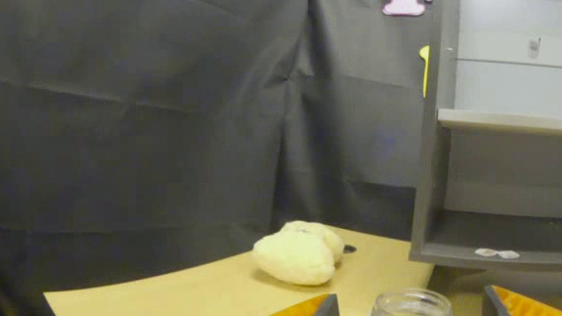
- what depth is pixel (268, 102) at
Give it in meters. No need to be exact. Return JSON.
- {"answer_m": 0.93}
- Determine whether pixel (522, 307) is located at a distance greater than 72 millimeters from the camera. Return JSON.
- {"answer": true}
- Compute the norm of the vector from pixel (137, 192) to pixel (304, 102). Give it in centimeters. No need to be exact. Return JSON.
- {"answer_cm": 56}
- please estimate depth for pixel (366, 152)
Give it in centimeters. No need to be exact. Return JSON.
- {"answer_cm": 83}
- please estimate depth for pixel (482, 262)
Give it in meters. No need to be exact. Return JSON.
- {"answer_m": 0.27}
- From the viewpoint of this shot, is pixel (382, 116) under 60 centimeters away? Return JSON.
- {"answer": false}
